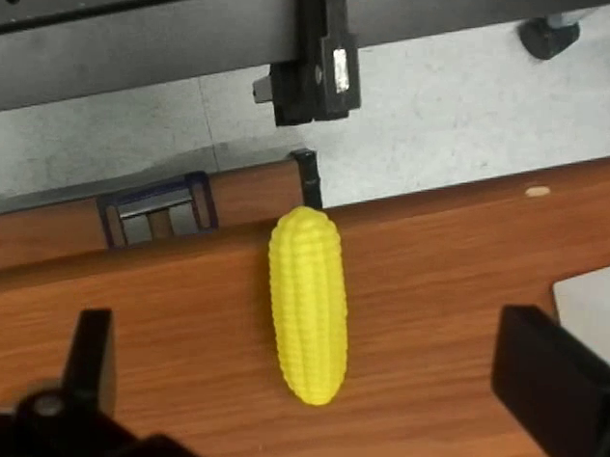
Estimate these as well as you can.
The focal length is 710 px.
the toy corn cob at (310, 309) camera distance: 31.5 cm
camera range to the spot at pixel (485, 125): 114.3 cm
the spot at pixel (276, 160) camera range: 106.2 cm
